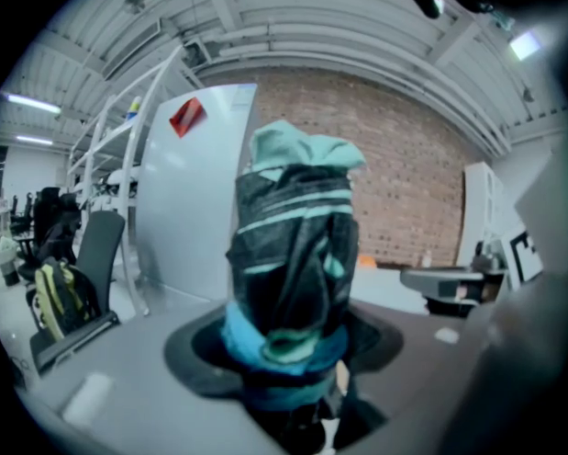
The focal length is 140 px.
**Question:** Depth estimate for the spot at (375, 192), please. No need to be exact.
**Answer:** approx. 928 mm

**Question:** how far behind the spot at (277, 190), depth-wise, is the spot at (204, 194)? No need to be exact.
**Answer:** approx. 329 mm

**Question:** Tell me the depth offset from the spot at (225, 277) to the spot at (368, 167). No need to be exact.
**Answer:** approx. 466 mm

**Question:** Depth estimate for the spot at (178, 155), please. No need to be exact.
**Answer:** approx. 401 mm

**Question:** Work out how far the spot at (239, 154) is from the camera's viewpoint. No need to be exact.
**Answer:** approx. 403 mm

**Question:** Report the point-to-point distance between the spot at (375, 192) and the spot at (368, 167). No need to be exact.
**Answer:** approx. 198 mm

